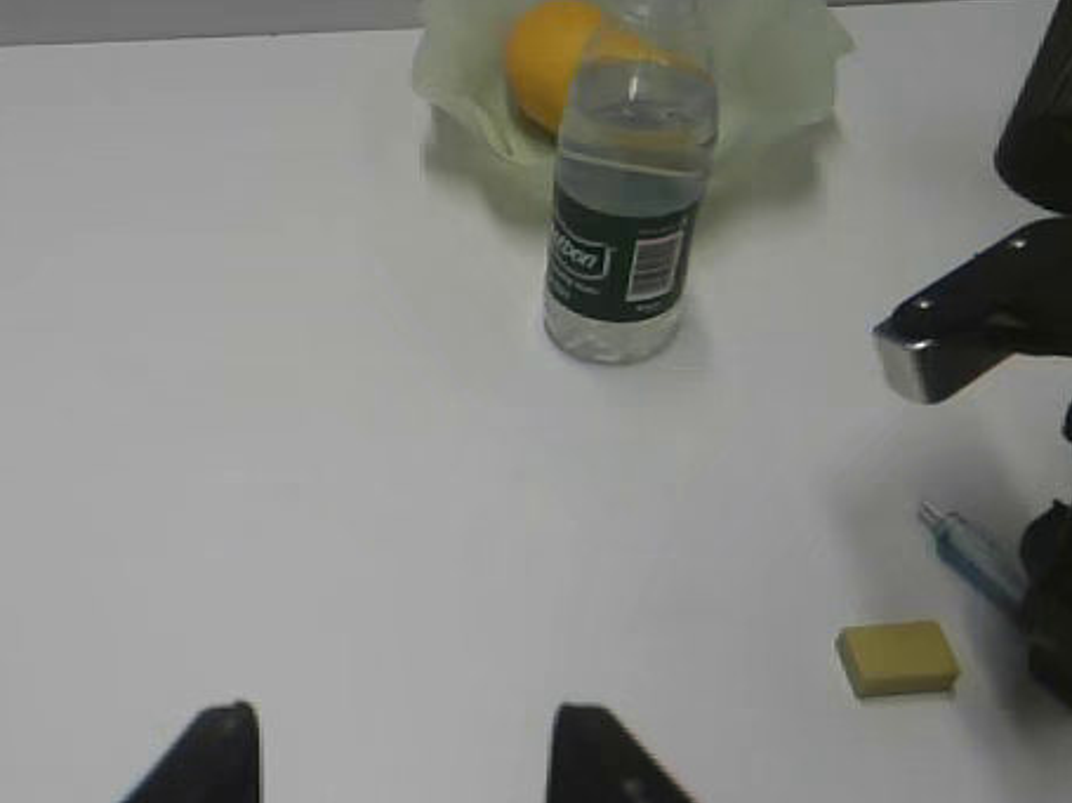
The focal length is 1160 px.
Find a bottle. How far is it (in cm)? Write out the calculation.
Position in the image: (632, 180)
Endpoints: (558, 142), (711, 171)
Size in the image = sqrt((711 - 558)^2 + (171 - 142)^2) = 156 px
Physical size ≈ 5.8 cm
Distance from the camera = focal length * physical size / size in the image = 1160 * 5.8 / 156 = 43.1 cm
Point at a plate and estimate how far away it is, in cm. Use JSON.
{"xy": [799, 52], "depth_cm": 57.9}
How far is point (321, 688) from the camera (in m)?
0.395
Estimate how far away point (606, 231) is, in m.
0.445
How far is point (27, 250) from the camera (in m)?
0.558
